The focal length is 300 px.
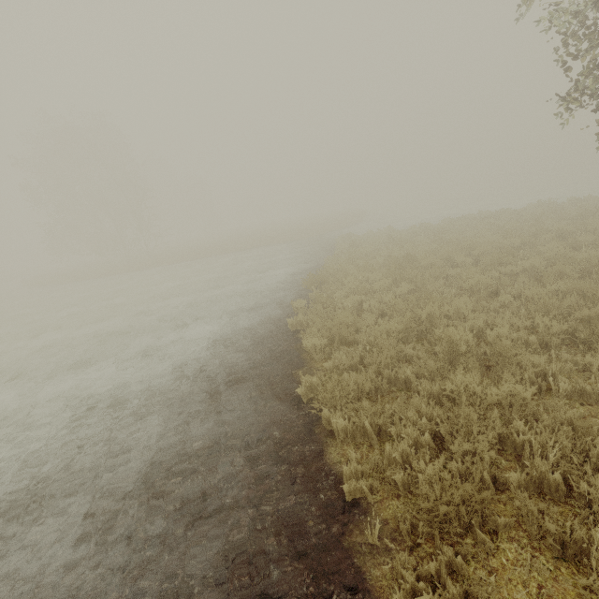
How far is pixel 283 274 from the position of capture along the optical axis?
1488 centimetres

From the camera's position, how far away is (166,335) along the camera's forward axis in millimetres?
9641

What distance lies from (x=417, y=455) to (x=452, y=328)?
247 cm

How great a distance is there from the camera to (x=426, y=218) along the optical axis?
26.3m

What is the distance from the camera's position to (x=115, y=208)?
3069 cm

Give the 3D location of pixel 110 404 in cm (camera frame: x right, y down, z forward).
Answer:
(-390, 218, 619)

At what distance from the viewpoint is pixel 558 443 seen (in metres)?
3.04

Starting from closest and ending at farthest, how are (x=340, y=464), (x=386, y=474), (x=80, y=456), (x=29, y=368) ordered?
1. (x=386, y=474)
2. (x=340, y=464)
3. (x=80, y=456)
4. (x=29, y=368)

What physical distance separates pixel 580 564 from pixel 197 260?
27.7m

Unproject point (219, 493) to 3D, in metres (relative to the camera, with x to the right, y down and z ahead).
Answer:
(-0.98, 2.37, 3.65)

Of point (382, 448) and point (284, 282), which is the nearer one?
point (382, 448)

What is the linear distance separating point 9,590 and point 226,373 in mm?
3892

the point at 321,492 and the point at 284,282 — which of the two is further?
the point at 284,282

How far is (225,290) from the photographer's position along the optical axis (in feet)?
46.3

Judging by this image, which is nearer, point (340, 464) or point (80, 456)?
point (340, 464)

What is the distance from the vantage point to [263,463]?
12.9ft

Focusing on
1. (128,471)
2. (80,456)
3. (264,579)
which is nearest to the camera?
(264,579)

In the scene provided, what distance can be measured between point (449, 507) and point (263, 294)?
10.2 metres

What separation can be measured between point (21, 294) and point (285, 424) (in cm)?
3404

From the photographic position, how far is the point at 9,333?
47.7 feet

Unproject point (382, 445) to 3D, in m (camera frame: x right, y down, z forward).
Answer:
(1.06, 1.87, 3.85)

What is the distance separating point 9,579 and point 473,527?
4.75 m

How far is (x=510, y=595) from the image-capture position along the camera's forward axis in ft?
7.50
